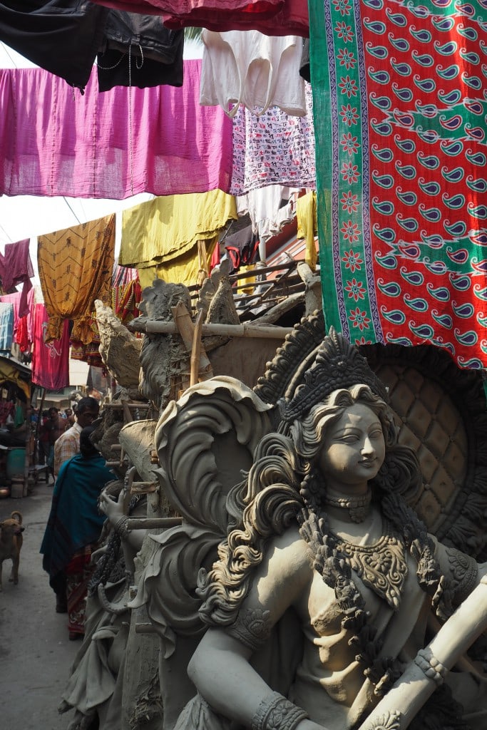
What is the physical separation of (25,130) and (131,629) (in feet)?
14.0

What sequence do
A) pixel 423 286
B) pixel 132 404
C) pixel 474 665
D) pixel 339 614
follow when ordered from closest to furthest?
pixel 339 614, pixel 474 665, pixel 423 286, pixel 132 404

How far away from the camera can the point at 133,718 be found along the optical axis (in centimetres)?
310

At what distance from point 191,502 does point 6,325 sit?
13.7 meters

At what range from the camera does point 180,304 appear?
127 inches

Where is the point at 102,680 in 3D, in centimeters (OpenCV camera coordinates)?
(-86, 193, 392)

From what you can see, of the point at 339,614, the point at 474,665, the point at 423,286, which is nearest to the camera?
the point at 339,614

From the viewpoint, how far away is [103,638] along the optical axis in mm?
4035

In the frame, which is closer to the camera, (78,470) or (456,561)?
(456,561)

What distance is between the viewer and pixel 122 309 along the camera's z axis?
30.2 feet

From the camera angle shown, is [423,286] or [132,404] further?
[132,404]

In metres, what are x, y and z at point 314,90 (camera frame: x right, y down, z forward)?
(0.34, -1.30, 3.03)

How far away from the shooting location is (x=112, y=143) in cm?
565

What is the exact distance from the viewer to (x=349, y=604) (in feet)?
6.40

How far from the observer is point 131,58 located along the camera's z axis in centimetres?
385

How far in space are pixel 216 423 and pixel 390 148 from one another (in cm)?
160

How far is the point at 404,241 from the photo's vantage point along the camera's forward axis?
2.94 m

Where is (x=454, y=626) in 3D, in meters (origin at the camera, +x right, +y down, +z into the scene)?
(0.64, 0.79, 1.94)

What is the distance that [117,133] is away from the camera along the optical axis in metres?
5.67

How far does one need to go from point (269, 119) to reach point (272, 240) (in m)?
4.61

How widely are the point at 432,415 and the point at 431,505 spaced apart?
39 cm

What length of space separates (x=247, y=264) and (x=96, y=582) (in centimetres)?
568

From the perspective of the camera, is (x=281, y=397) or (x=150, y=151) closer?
(x=281, y=397)
